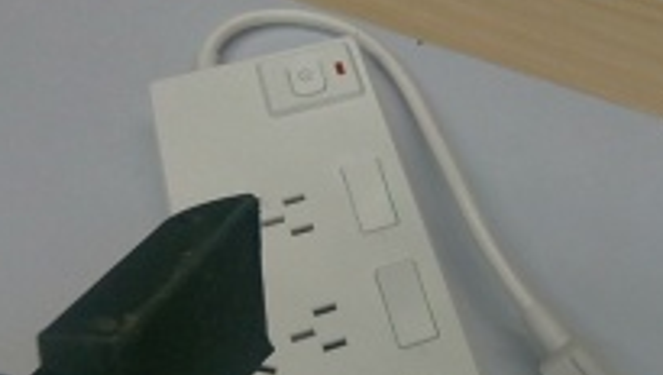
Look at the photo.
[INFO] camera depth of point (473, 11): 36.3 cm.
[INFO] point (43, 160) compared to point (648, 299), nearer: Point (648, 299).
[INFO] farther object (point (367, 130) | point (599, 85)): Point (599, 85).
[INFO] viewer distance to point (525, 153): 29.0 cm.
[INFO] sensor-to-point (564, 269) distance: 26.3 cm.
